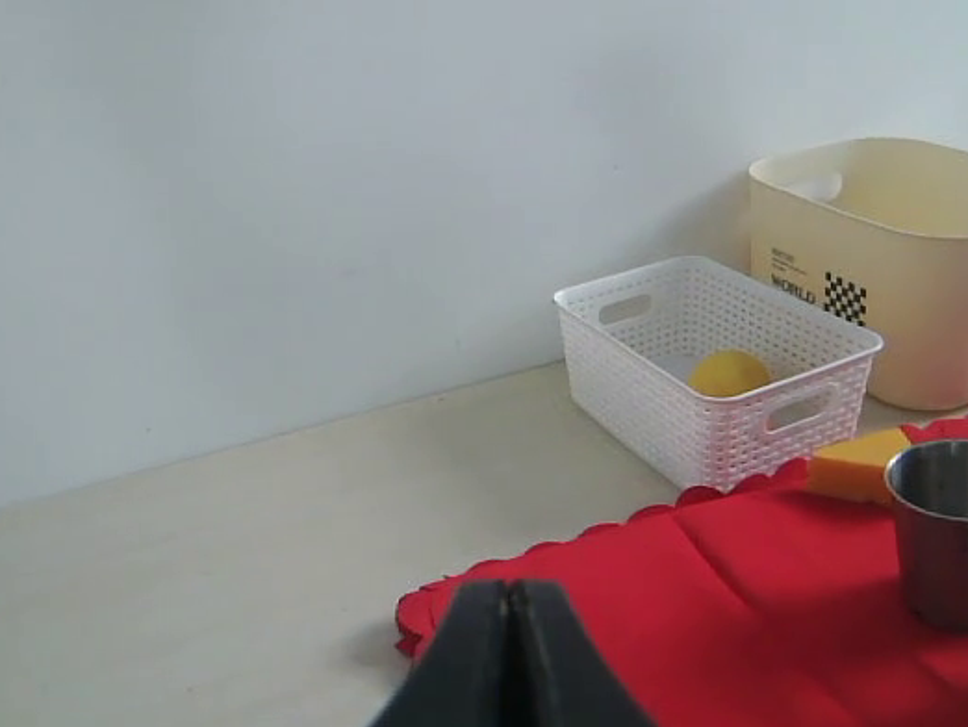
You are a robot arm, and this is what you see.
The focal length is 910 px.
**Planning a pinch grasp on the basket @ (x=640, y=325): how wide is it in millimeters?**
Something like 223 millimeters.

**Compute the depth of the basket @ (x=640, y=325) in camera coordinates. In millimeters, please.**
The depth is 765 millimeters.

